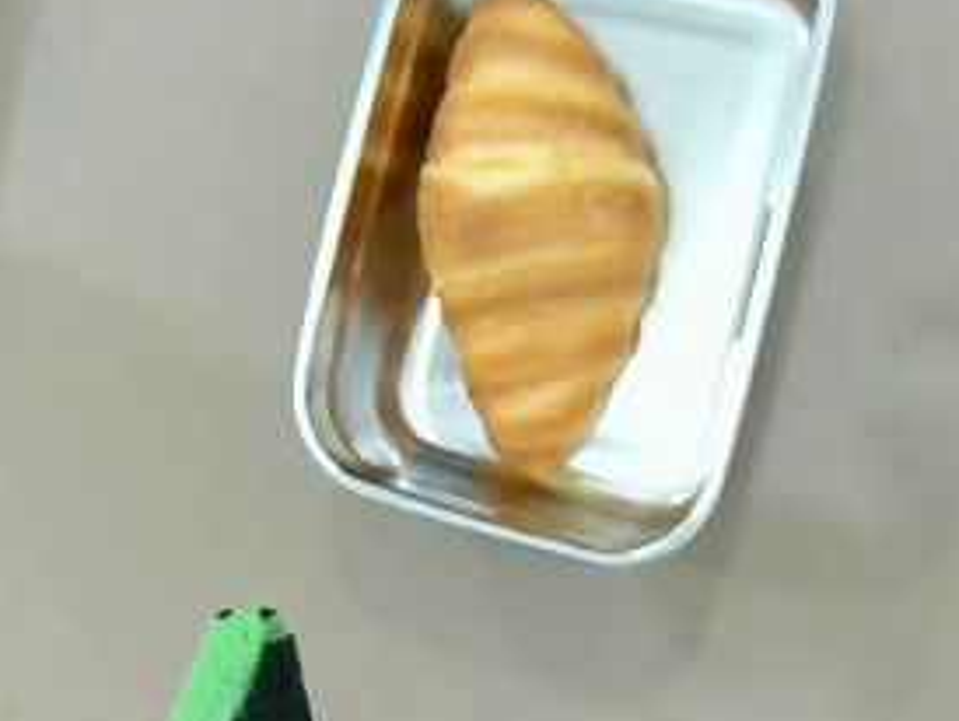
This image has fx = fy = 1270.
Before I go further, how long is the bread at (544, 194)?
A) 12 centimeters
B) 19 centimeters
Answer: A
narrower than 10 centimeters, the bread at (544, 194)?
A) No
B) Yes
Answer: B
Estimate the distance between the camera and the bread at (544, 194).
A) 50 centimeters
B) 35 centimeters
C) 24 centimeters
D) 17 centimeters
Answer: B
